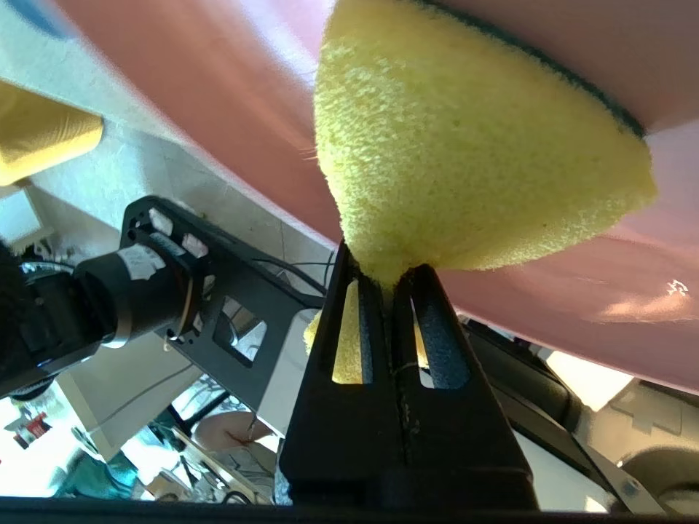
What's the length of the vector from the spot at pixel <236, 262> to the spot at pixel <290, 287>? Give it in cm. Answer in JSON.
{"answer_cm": 6.0}
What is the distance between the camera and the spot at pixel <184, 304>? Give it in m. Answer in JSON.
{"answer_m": 0.459}
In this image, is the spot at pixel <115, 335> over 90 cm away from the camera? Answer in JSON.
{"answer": false}
